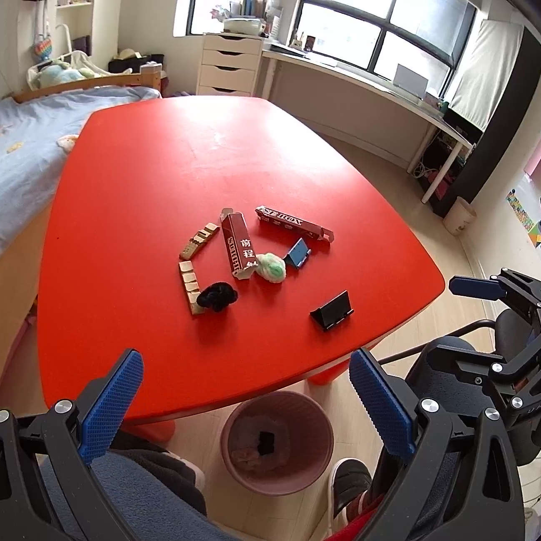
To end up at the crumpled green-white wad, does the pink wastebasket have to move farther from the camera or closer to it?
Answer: Closer
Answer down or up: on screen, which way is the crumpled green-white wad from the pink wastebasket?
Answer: Up
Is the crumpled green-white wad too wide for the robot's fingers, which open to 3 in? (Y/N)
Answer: N
